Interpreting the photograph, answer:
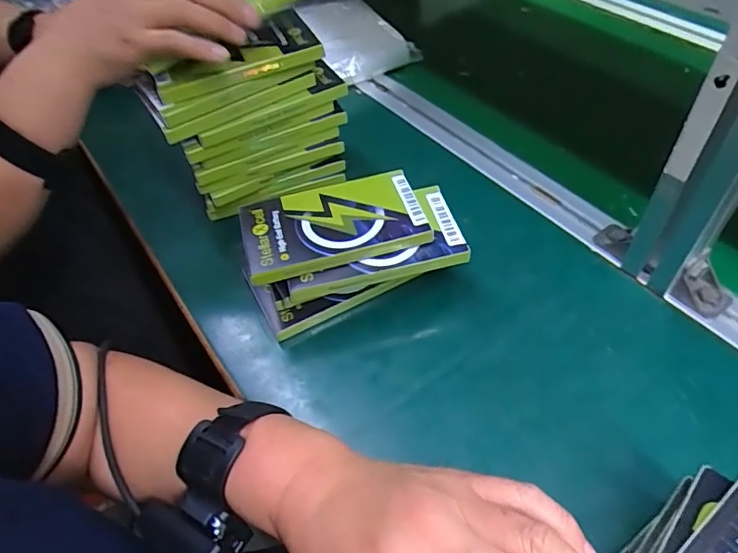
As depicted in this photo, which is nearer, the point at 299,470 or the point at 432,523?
the point at 432,523

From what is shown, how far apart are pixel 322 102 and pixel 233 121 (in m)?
0.079

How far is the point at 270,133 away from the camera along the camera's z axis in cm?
44.8

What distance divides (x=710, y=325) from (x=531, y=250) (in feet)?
0.458

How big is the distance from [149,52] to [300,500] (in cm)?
32.0

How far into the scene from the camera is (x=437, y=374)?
373 millimetres

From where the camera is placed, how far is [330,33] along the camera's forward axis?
24.05 inches

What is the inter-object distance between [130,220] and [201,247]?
0.078 metres

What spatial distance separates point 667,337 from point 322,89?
0.339m

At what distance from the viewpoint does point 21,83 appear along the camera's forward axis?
37.2 cm

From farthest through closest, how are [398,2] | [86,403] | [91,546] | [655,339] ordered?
1. [398,2]
2. [655,339]
3. [86,403]
4. [91,546]

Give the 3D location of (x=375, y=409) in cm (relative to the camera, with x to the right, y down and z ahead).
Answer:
(0.5, 9.4, 37.0)

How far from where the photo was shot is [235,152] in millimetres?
446

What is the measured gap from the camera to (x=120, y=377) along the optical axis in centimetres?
34.9

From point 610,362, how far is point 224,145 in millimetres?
343

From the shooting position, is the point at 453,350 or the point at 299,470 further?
the point at 453,350

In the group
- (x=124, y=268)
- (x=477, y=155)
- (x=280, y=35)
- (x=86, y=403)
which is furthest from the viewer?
(x=124, y=268)

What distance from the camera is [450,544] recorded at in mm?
203

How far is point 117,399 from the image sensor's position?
33.3 centimetres

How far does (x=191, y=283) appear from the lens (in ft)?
1.681

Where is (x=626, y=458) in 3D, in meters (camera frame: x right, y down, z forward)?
(0.159, 0.112, 0.322)

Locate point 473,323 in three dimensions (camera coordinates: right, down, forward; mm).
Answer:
(81, 37, 406)

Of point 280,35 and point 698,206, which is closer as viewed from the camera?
point 698,206
